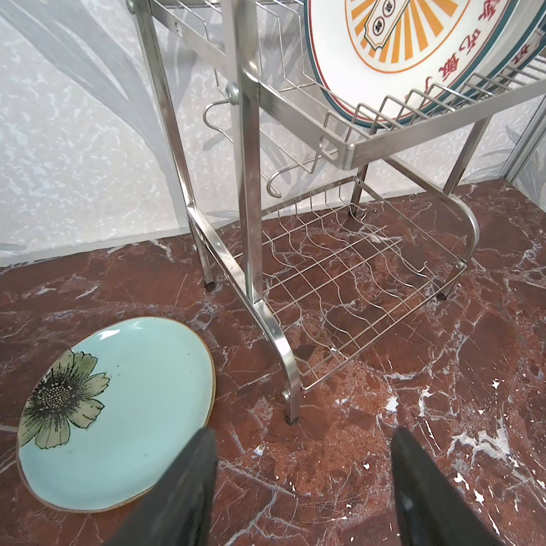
Prompt: For the longest reach from an image edge to the celadon plate near (x=120, y=402), should the arm enter from the left or right edge?
Response: right

Prompt: Sliding the celadon plate near (x=120, y=402) straight sideways out of the frame, which way is the shorter trip, left or right?
Response: left

Prompt: Going to the flower near (x=59, y=404) and then back again, does the gripper move leftward first, in the camera's view?
Response: yes

